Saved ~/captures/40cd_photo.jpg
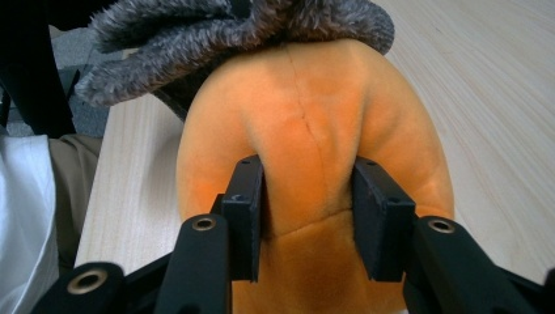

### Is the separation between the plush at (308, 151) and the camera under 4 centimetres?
Nope.

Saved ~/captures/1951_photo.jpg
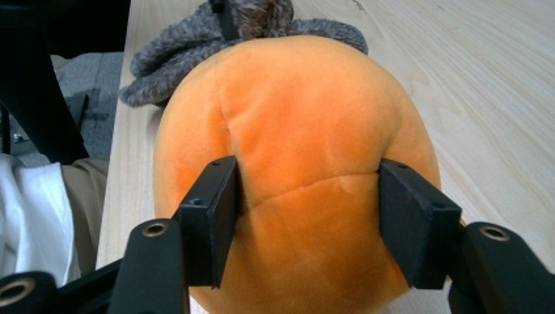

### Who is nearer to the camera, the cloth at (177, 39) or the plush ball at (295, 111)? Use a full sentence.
Of the plush ball at (295, 111) and the cloth at (177, 39), the one nearer the lens is the plush ball.

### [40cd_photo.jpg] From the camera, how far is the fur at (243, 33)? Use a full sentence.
The estimated depth of the fur at (243, 33) from the camera is 10.8 centimetres.

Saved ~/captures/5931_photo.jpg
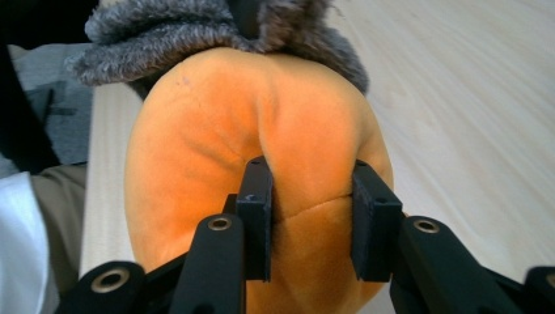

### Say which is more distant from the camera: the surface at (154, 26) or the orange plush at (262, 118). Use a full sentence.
Comparing the surface at (154, 26) with the orange plush at (262, 118), the object at greater depth is the surface at (154, 26).

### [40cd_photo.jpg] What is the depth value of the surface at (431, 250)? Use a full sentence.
The camera depth at the surface at (431, 250) is 5.9 centimetres.

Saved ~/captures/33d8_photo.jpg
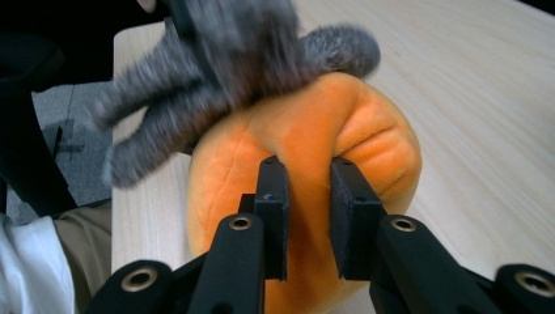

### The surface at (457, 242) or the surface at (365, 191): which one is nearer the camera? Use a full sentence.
Of the two, the surface at (457, 242) and the surface at (365, 191), the one nearest the camera is the surface at (365, 191).

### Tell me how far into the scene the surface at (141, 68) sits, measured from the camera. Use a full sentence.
The surface at (141, 68) sits 11.0 centimetres from the camera.

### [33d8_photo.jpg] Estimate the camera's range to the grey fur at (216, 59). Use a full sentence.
Measured from the camera, the grey fur at (216, 59) is 9.4 centimetres away.

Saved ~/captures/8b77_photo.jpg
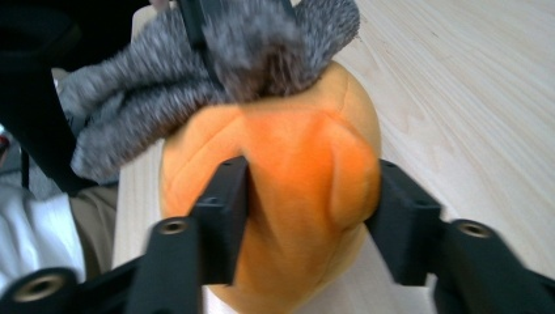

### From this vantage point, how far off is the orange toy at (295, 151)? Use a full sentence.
The orange toy at (295, 151) has a depth from the camera of 10.2 centimetres.

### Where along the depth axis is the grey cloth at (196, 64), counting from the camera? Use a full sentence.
The camera depth at the grey cloth at (196, 64) is 11.5 centimetres.

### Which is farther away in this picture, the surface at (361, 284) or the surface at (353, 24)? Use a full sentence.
Given the surface at (361, 284) and the surface at (353, 24), the farther one from the lens is the surface at (361, 284).

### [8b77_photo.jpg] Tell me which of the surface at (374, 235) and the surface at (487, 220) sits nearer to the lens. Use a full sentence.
Comparing the surface at (374, 235) with the surface at (487, 220), the nearer to the camera is the surface at (374, 235).

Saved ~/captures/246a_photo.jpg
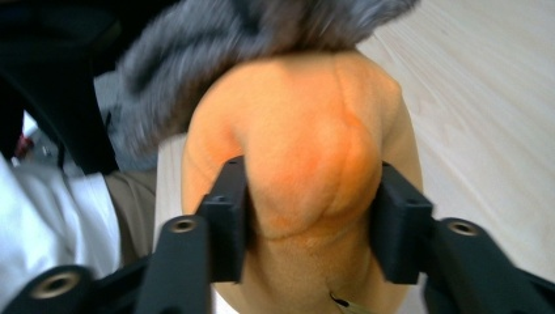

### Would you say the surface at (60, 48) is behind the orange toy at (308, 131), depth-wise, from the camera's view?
Yep.

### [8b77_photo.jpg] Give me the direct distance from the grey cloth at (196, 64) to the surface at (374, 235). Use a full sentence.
From the grey cloth at (196, 64) to the surface at (374, 235) it is 9.3 centimetres.

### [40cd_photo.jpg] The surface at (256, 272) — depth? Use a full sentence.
The camera's distance to the surface at (256, 272) comes out to 7.6 centimetres.

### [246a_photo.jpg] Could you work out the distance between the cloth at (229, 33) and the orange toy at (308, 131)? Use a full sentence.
distance from the cloth at (229, 33) to the orange toy at (308, 131) is roughly 5.5 centimetres

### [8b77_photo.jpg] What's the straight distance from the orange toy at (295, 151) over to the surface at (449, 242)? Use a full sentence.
The distance from the orange toy at (295, 151) to the surface at (449, 242) is 5.5 centimetres.

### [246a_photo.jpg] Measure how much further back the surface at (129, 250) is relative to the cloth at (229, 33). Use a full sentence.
The extra depth of the surface at (129, 250) over the cloth at (229, 33) is 18.6 centimetres.

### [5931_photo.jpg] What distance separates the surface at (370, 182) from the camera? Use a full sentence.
The camera depth at the surface at (370, 182) is 8.4 centimetres.

